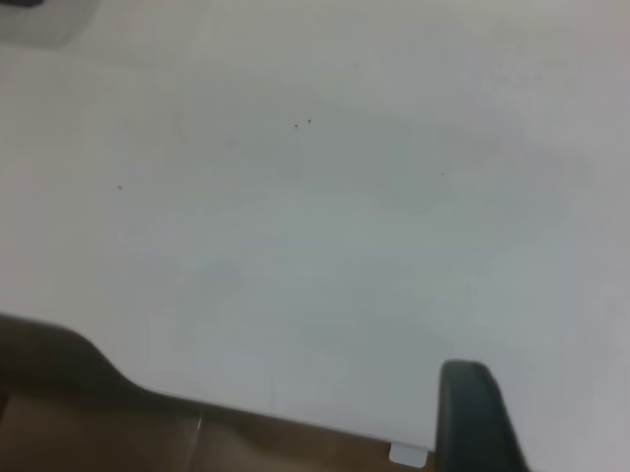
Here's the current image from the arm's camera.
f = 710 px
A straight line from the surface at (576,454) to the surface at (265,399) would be 6.7 in long.
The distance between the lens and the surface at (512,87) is 17.8 in.
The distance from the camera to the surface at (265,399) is 15.5 in.
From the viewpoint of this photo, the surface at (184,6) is 18.1 in away.
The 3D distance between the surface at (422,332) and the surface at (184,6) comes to 10.0 in.
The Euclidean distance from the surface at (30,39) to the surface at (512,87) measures 11.9 in.
